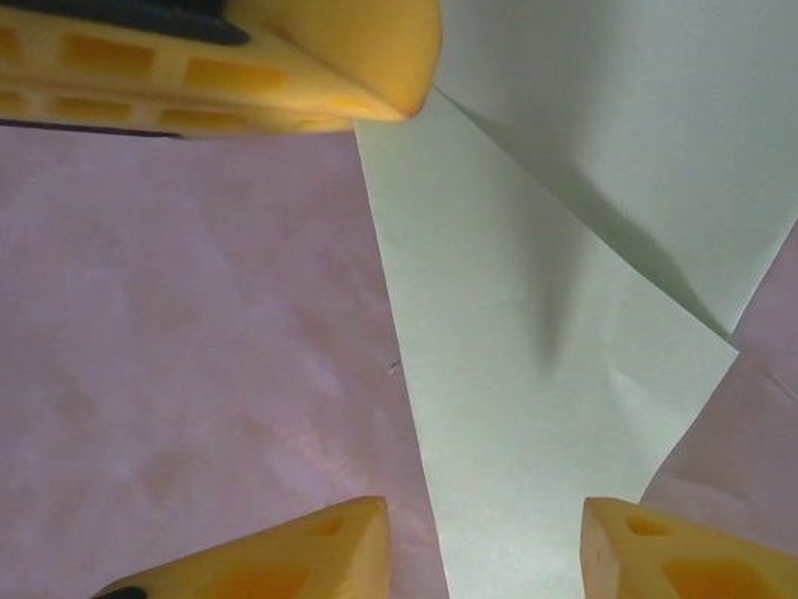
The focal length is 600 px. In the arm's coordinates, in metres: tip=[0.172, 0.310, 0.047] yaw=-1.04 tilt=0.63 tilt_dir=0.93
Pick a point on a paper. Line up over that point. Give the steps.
Paper: pixel (558, 376)
Spot straight below the gripper: (535, 483)
Error right in the image ≈ 0.006 m
Error up in the image ≈ 0.024 m
Image right, in the arm's axes = (cos(yaw), sin(yaw)) = (cos(-1.04), sin(-1.04)) = (0.506, -0.862)
Image up, in the arm's axes = (-sin(yaw), cos(yaw)) = (0.862, 0.506)
Move = error right × image right + error up × image up = 0.006 × (0.506, -0.862) + 0.024 × (0.862, 0.506) = (0.024, 0.007) m
New position = tip + move = (0.172, 0.310) + (0.024, 0.007) = (0.196, 0.317) m
Length of the move = √(0.024² + 0.007²) = 0.025 m
Lined up already (within 0.02 m)? 0.025 ≥ 0.02, so no
